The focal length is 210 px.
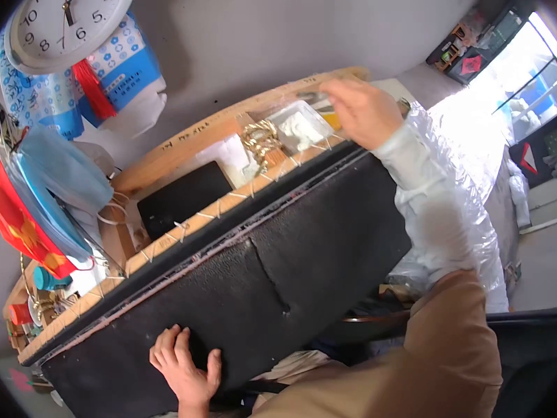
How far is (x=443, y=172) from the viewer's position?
0.22 meters

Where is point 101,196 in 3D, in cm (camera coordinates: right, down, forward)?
(-23.3, -1.5, 20.9)

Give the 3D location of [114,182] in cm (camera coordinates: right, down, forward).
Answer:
(-26.8, -4.2, 27.2)

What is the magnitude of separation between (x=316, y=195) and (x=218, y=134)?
20.0 centimetres

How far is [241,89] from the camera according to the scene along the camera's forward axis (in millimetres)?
494

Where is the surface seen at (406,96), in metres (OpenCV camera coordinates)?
(0.547, -0.480, 0.699)

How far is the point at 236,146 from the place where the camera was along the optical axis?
0.37 metres

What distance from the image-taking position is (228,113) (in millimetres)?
331

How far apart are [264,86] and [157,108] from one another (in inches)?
13.96

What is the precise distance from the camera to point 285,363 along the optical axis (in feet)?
1.42

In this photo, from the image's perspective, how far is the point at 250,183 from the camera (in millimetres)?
274

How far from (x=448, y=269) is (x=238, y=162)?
385 mm

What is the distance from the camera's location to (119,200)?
28.5cm

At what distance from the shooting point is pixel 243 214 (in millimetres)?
269

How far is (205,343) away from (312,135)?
42.7 cm

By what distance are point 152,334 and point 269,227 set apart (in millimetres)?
284

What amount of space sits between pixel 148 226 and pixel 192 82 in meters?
0.32

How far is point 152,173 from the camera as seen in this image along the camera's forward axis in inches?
11.64
